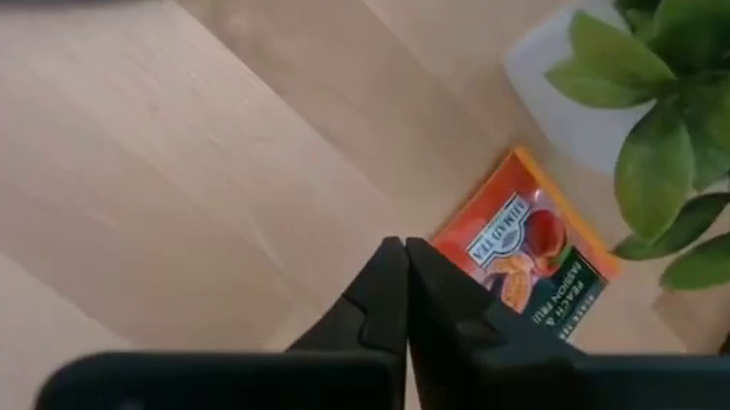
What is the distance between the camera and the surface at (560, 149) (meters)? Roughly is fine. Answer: 0.19 m.
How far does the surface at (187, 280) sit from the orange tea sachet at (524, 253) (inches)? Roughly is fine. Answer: 5 in.
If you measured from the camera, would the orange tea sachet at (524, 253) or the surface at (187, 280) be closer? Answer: The surface at (187, 280).
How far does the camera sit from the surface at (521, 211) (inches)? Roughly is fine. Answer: 7 in.
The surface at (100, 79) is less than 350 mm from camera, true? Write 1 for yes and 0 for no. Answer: 1
